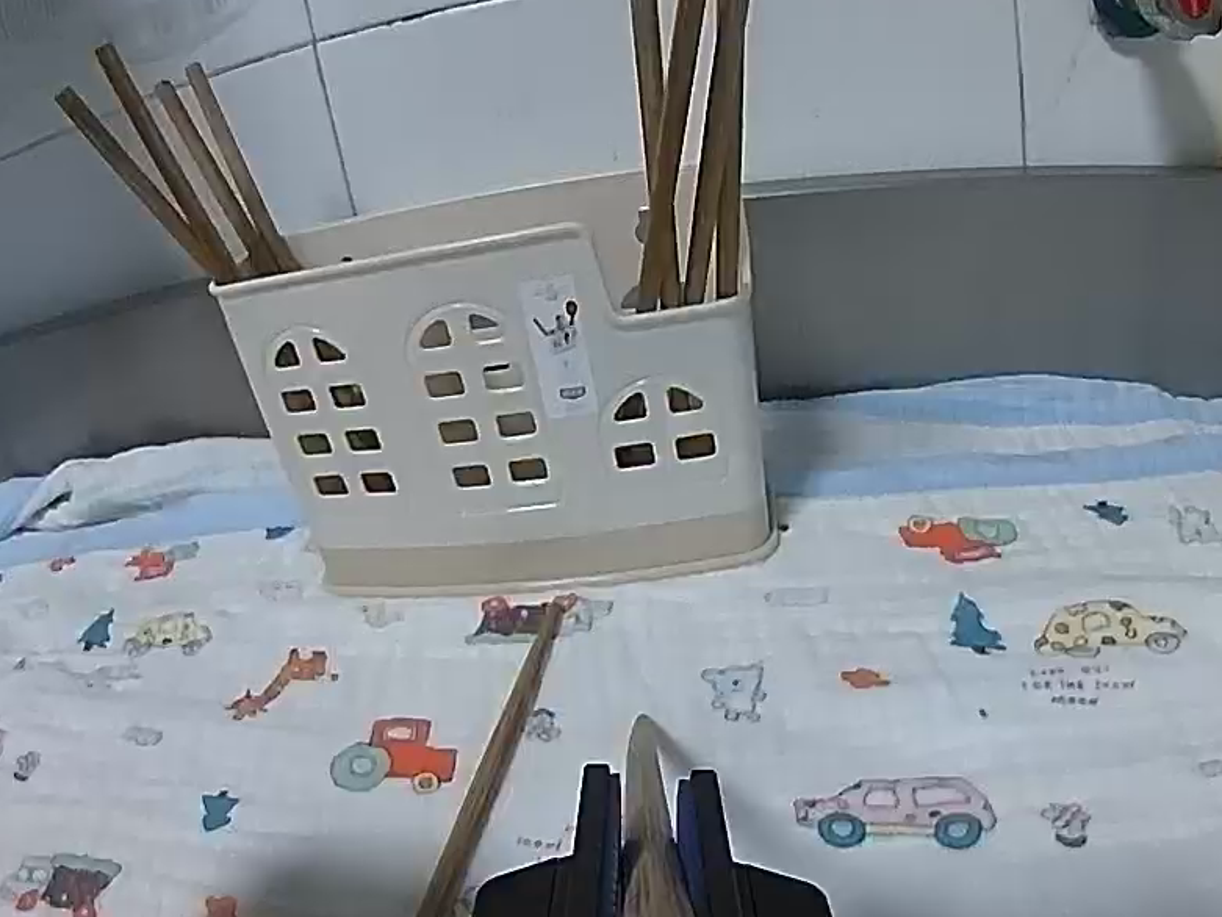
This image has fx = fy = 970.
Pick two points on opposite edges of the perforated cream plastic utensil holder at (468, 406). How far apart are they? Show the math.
Real size ≈ 15.5 cm
Opposite edges: (471, 198), (521, 587)
Apparent size = √((521 - 471)² + (587 - 198)²) = 392 px
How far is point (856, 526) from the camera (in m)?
0.38
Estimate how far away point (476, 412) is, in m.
0.34
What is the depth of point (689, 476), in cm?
35.3
